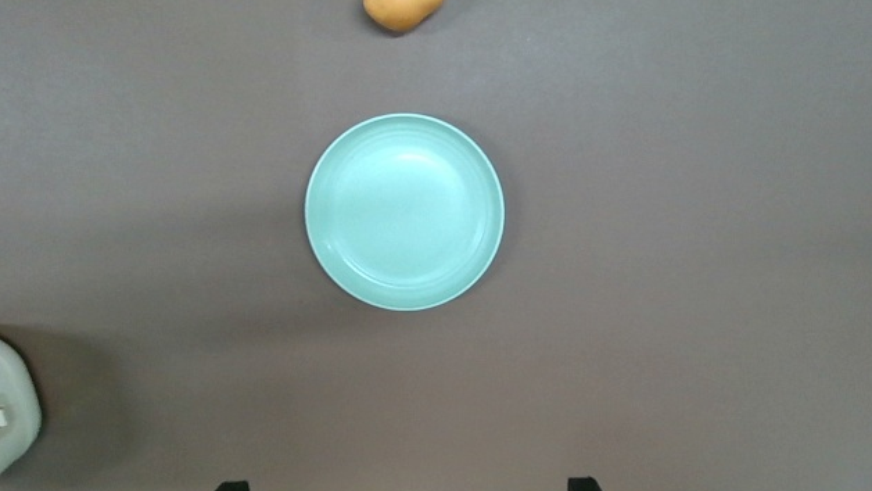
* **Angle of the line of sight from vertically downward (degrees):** 12
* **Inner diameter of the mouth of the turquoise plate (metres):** 0.18
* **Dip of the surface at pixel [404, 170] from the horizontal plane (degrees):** 0
